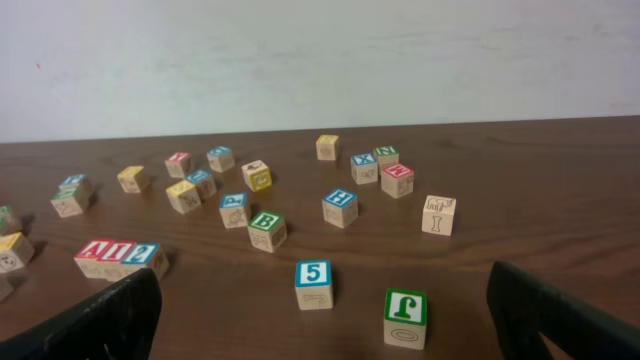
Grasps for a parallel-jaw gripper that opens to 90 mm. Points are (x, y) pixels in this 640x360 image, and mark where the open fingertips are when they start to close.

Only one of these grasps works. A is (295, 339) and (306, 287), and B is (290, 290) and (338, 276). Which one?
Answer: B

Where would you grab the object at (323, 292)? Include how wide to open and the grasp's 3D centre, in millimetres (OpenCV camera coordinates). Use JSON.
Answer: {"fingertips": [[287, 293], [346, 289]], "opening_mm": 53, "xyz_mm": [0, 101, 291]}

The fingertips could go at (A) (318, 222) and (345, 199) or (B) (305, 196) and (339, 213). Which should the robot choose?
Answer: A

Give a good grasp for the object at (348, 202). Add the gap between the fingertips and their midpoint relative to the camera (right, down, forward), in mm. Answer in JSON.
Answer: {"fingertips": [[321, 208], [356, 225]], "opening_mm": 55, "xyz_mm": [24, 44, 377]}

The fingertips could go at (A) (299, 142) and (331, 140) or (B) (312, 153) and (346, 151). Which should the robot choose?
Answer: B

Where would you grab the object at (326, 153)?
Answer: [[315, 153], [342, 154]]

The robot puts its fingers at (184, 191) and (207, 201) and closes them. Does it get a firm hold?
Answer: Yes

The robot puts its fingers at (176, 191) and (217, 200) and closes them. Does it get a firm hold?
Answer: Yes

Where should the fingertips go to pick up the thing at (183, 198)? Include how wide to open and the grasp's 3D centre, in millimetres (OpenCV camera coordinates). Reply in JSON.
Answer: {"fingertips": [[171, 212], [216, 182]], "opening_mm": 78, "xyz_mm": [-170, 25, 453]}

